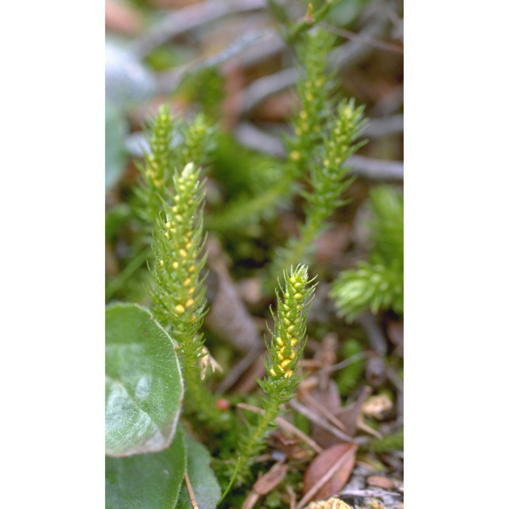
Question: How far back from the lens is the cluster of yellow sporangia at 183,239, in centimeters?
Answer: About 22.3 centimeters

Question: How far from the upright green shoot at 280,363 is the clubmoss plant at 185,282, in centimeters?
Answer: About 3.7 centimeters

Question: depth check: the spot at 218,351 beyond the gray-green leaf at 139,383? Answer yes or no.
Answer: Yes

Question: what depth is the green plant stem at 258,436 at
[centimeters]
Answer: About 24.7 centimeters

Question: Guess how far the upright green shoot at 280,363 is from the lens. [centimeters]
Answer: About 23.0 centimeters

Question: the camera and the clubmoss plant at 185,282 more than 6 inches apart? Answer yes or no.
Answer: Yes

